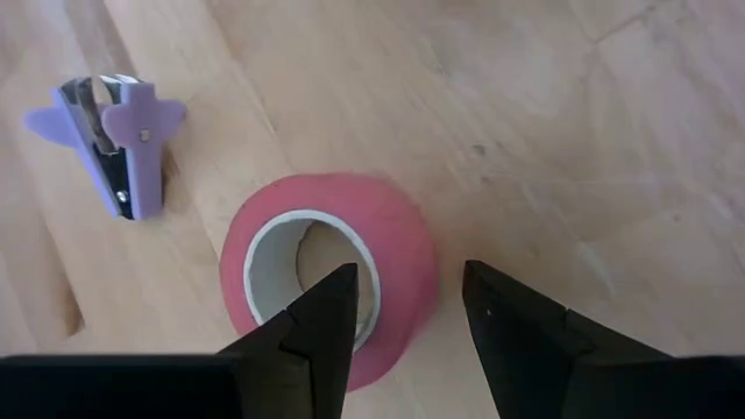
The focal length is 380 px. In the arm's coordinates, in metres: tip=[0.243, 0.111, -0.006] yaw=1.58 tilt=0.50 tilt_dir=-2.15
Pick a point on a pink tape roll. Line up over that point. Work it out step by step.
Pink tape roll: pixel (405, 262)
Where the gripper would land: (410, 276)
Offset right in the image ≈ 0.002 m
Offset up in the image ≈ 0.007 m
Image right, in the arm's axes = (cos(yaw), sin(yaw)) = (cos(1.58), sin(1.58)) = (-0.009, 1.000)
Image up, in the arm's axes = (-sin(yaw), cos(yaw)) = (-1.000, -0.009)
Move = offset right * image right + offset up * image up = 0.002 * (-0.009, 1.000) + 0.007 * (-1.000, -0.009) = (-0.007, 0.002) m
New position = tip + move = (0.243, 0.111) + (-0.007, 0.002) = (0.236, 0.113) m
Length of the move = sqrt((-0.007)^2 + 0.002^2) = 0.007 m
Already lined up (within 0.02 m)? 0.007 < 0.02, so yes
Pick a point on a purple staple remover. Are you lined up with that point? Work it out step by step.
Purple staple remover: pixel (118, 143)
Where the gripper would land: (410, 276)
Offset right in the image ≈ -0.105 m
Offset up in the image ≈ 0.041 m
Image right, in the arm's axes = (cos(yaw), sin(yaw)) = (cos(1.58), sin(1.58)) = (-0.009, 1.000)
Image up, in the arm's axes = (-sin(yaw), cos(yaw)) = (-1.000, -0.009)
Move = offset right * image right + offset up * image up = -0.105 * (-0.009, 1.000) + 0.041 * (-1.000, -0.009) = (-0.040, -0.105) m
New position = tip + move = (0.243, 0.111) + (-0.040, -0.105) = (0.203, 0.006) m
Length of the move = sqrt((-0.040)^2 + (-0.105)^2) = 0.112 m
Lined up (within 0.02 m)? 0.112 >= 0.02, so no
